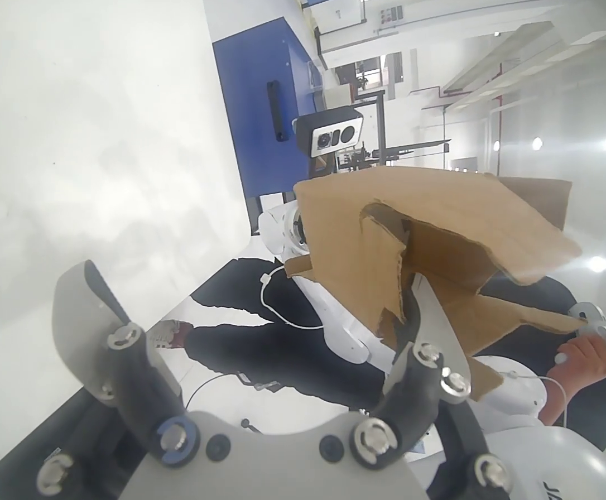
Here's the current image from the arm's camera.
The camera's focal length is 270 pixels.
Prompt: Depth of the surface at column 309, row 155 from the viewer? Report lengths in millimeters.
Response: 287 millimeters.

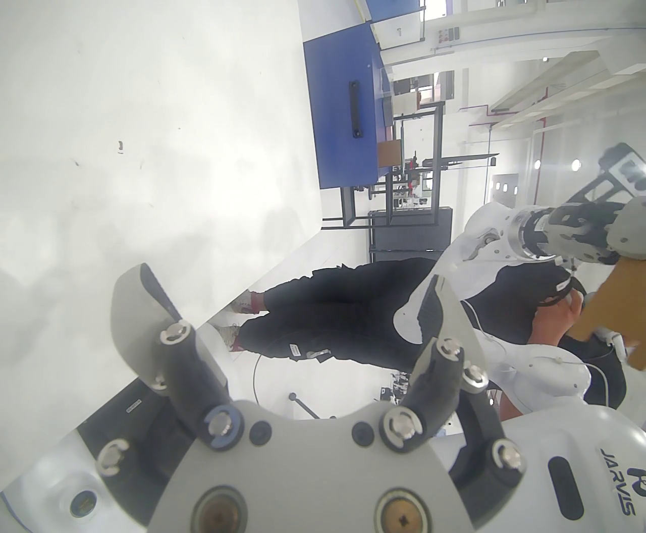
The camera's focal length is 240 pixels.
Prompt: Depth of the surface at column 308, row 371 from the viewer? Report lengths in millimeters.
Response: 2280 millimeters.

